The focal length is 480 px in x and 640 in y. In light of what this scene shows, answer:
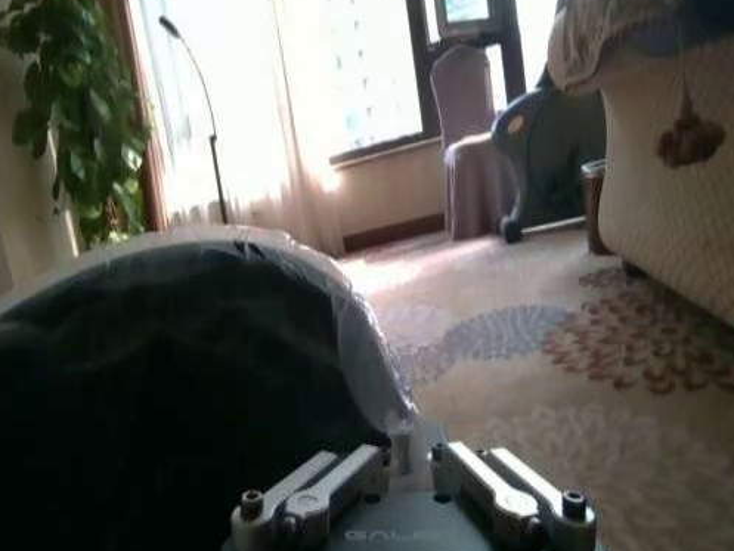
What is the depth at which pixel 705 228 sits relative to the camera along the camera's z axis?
0.910 metres

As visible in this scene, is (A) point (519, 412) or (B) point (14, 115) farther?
(B) point (14, 115)

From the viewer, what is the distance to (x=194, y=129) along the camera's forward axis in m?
3.258

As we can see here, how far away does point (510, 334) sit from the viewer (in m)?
1.280

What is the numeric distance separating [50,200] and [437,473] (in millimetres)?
3217

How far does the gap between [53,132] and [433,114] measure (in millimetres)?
2281

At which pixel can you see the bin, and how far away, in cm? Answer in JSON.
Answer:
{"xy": [146, 393], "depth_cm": 22.6}

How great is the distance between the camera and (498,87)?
3228 millimetres

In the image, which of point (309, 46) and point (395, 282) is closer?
point (395, 282)

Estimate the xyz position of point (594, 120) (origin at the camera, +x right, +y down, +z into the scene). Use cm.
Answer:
(106.6, -54.6, 226.4)

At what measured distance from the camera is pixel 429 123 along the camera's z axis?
330.9 centimetres

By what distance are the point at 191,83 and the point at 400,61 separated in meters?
1.414

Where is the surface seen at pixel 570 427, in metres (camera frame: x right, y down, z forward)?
(0.353, 0.198, 0.833)

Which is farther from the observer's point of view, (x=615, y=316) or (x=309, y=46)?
(x=309, y=46)

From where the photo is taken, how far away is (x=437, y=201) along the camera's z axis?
124.54 inches

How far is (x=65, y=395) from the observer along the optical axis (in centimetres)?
21.4

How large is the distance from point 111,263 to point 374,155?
3.034 metres

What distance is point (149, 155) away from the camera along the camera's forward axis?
3.146 m
